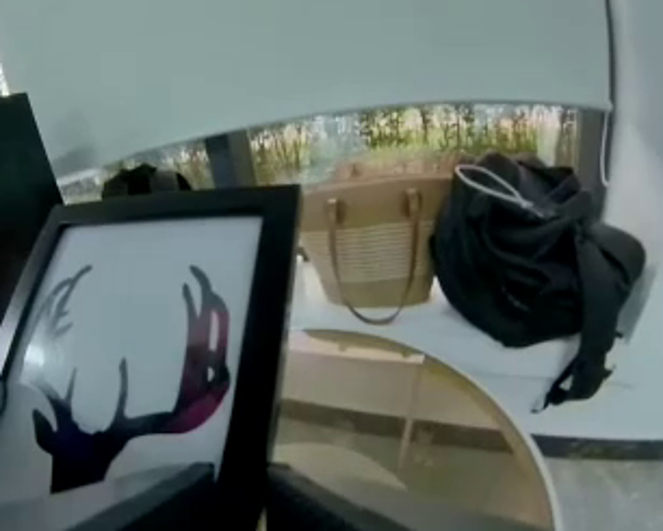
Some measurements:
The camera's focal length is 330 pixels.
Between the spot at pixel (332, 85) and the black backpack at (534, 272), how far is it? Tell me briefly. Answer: Estimated: 503 millimeters.
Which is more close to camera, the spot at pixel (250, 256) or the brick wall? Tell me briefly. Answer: No brick wall in view, so I can't say.
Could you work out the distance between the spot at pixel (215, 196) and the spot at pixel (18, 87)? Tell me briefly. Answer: Around 1312 millimeters, point to point.
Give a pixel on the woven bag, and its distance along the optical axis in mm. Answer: (371, 250), 661 millimeters
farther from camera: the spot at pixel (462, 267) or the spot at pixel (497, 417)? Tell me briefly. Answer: The spot at pixel (462, 267).
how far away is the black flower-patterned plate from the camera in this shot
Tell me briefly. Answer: I can't tell, because I don't see any black flower-patterned plate.
